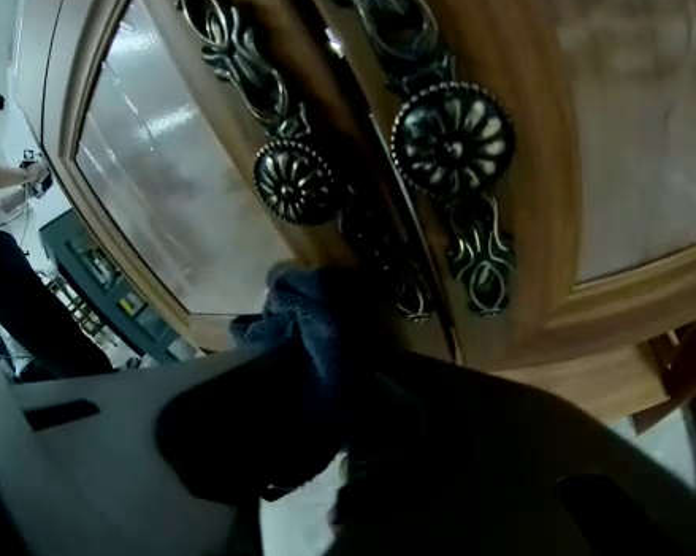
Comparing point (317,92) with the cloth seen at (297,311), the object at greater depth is the cloth seen at (297,311).
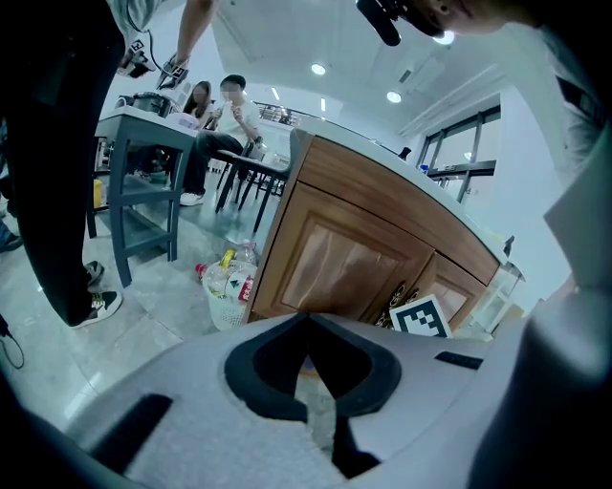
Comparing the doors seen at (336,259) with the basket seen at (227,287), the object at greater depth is the basket.
